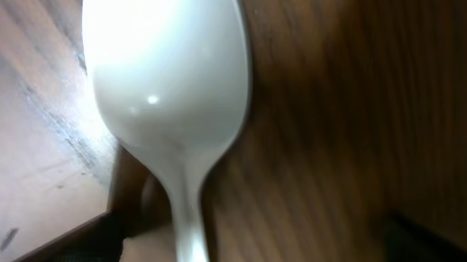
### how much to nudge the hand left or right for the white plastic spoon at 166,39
1.8 centimeters left

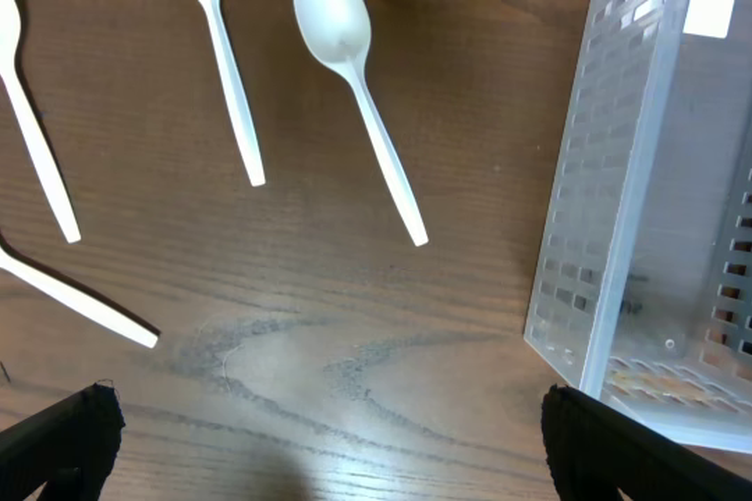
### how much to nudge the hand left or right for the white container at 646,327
19.6 centimeters right

